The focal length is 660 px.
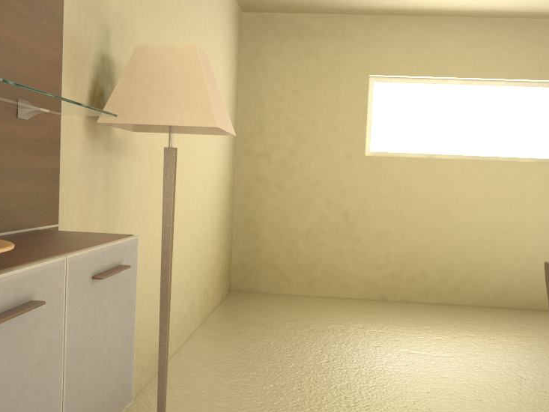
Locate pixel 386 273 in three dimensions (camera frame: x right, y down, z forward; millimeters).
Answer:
(1196, 714, 7067)

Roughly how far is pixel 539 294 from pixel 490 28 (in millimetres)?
2792

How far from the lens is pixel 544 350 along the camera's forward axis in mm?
5189

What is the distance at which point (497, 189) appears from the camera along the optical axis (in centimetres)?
694

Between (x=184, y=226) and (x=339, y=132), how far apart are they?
112 inches

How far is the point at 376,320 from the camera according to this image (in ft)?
19.9

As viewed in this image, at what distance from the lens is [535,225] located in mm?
6921

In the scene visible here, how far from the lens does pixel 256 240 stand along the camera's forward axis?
7.17 metres

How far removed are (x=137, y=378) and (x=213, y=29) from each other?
300cm

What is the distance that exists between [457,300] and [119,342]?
18.2ft

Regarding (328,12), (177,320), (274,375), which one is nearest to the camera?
(274,375)

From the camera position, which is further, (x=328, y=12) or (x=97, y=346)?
(x=328, y=12)

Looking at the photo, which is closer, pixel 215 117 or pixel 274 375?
pixel 215 117

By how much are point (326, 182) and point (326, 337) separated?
221cm

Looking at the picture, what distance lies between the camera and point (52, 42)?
7.51ft

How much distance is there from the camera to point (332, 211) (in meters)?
7.09

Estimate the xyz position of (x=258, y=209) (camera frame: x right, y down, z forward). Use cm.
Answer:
(-17, 4, 715)

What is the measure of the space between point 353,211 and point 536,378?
302cm

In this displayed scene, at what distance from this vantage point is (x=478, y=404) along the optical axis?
3814 mm

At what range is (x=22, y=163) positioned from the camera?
210cm

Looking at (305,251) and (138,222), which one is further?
(305,251)

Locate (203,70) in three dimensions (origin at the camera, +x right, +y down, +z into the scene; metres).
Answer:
(-0.29, -0.55, 2.72)

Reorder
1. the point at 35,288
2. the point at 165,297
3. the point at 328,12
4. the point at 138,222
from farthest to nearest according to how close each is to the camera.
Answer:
the point at 328,12 > the point at 138,222 > the point at 165,297 > the point at 35,288
